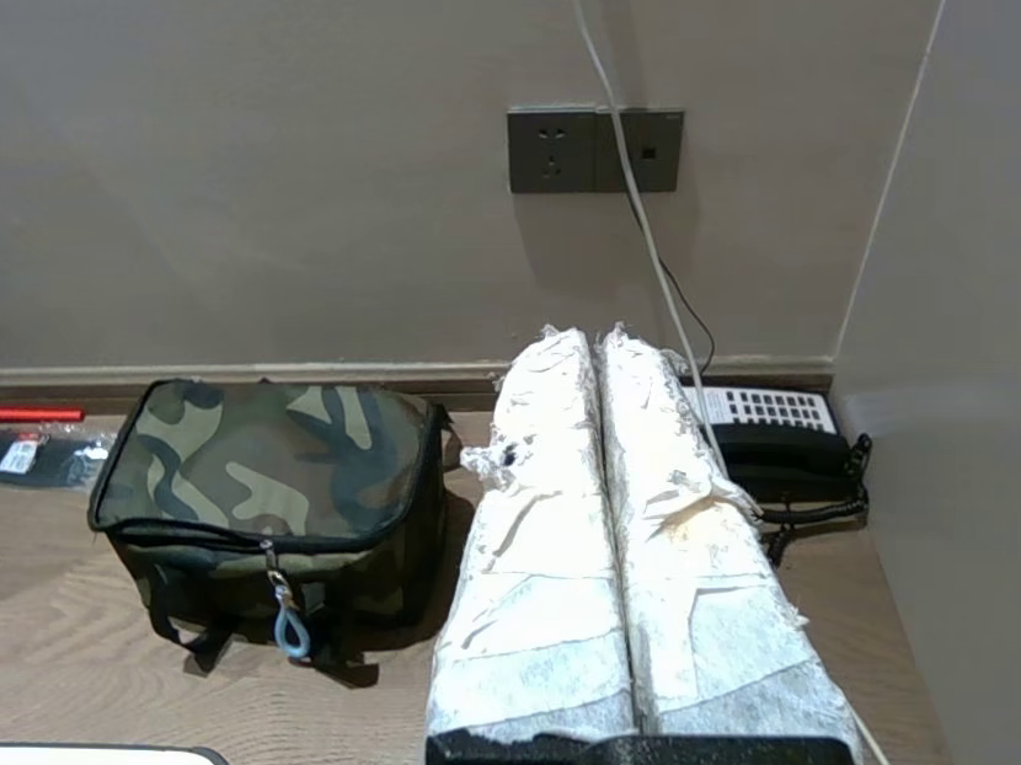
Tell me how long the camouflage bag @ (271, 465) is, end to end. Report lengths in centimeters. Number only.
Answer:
34.5
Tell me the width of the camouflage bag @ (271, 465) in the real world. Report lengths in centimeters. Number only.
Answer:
24.3
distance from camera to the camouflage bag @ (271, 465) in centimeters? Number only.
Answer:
77.7
